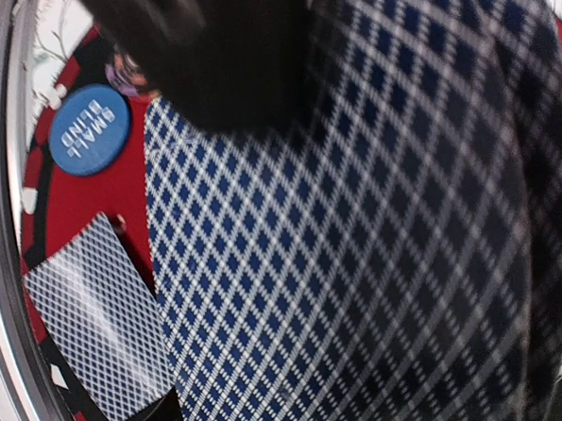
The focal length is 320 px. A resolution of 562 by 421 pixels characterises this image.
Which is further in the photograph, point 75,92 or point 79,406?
point 75,92

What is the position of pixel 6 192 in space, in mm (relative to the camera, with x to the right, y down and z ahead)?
(-178, -11, 155)

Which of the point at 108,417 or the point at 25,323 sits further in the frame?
the point at 25,323

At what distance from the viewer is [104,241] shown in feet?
0.427

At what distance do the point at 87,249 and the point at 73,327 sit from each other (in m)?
0.039

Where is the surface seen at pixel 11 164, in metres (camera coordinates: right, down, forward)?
(-0.173, -0.028, 0.155)

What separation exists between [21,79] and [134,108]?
0.405 ft

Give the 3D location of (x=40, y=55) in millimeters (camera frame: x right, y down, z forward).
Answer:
(-154, -98, 148)

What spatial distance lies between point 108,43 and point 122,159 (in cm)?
7.4

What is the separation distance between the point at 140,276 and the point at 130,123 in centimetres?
7.4

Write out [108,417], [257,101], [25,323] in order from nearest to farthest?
[257,101], [108,417], [25,323]

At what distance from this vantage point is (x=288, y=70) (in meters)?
0.030

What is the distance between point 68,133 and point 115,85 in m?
0.035

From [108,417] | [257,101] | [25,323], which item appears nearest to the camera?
[257,101]

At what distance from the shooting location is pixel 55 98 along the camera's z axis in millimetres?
143

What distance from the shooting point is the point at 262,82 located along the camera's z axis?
30 mm

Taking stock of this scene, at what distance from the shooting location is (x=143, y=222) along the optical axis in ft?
0.453

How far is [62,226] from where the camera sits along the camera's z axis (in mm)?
134

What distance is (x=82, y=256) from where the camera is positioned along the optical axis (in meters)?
0.129

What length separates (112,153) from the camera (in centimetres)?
13.8

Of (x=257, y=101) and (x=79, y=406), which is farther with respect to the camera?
(x=79, y=406)

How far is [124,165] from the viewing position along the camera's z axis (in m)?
0.141

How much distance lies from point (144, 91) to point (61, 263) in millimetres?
93
